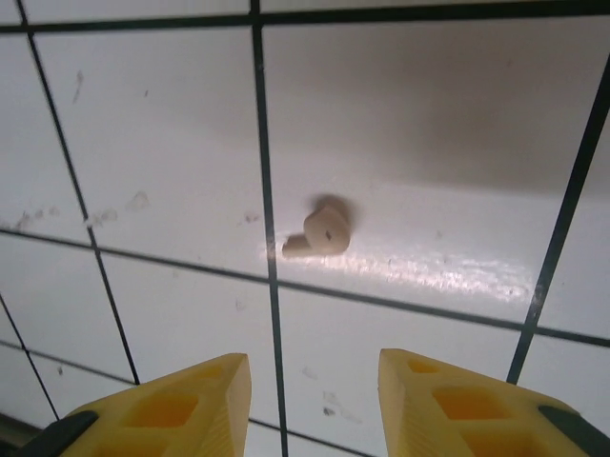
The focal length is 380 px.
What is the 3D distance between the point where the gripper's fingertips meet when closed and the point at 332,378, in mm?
93

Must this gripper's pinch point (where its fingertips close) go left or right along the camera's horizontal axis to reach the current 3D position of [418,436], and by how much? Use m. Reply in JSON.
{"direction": "right", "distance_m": 0.016}

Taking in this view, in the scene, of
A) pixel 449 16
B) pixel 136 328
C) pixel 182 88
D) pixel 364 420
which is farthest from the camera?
pixel 136 328

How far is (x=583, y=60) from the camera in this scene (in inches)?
3.81

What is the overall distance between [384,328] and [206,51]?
0.12 metres

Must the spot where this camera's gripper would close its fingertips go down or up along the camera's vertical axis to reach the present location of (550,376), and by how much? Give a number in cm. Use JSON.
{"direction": "down", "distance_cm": 2.0}

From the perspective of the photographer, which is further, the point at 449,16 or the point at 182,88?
the point at 182,88

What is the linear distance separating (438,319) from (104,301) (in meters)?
0.18

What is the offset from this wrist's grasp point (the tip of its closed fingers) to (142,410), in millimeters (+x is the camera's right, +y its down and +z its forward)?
(-31, -2, -26)

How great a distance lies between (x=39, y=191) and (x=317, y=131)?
15.1 cm

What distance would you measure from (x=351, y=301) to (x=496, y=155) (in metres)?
0.08

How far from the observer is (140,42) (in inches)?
5.31

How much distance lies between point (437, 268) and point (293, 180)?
0.06 m

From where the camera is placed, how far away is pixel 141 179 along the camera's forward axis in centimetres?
16.3

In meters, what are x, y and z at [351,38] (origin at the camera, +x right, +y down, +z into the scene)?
(0.014, -0.058, 0.112)

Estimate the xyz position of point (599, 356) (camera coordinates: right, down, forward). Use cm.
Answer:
(10.3, 4.3, 13.0)

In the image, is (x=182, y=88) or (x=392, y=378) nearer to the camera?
(x=392, y=378)

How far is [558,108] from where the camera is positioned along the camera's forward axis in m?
0.10

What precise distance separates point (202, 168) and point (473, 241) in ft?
0.34

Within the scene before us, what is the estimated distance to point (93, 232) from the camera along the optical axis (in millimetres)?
188

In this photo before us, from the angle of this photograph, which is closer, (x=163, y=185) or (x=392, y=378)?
(x=392, y=378)

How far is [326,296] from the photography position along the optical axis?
0.16 m

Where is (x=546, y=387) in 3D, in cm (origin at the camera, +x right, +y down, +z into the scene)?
(9.3, 6.0, 14.3)

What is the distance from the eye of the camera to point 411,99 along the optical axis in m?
0.11

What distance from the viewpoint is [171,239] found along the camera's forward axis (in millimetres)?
173

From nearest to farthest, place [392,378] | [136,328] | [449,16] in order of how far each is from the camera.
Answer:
1. [392,378]
2. [449,16]
3. [136,328]

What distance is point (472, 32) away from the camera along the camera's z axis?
0.334ft
